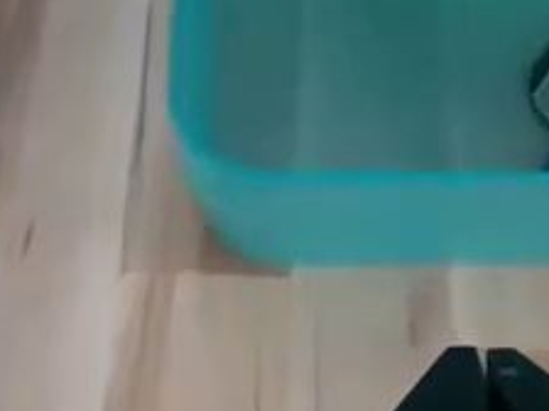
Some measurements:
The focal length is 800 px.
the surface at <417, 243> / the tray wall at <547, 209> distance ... 36 mm
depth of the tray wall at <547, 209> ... 171 mm
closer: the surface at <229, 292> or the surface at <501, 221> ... the surface at <501, 221>
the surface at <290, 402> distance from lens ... 199 mm
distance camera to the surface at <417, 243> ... 196 mm
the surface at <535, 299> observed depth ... 215 mm
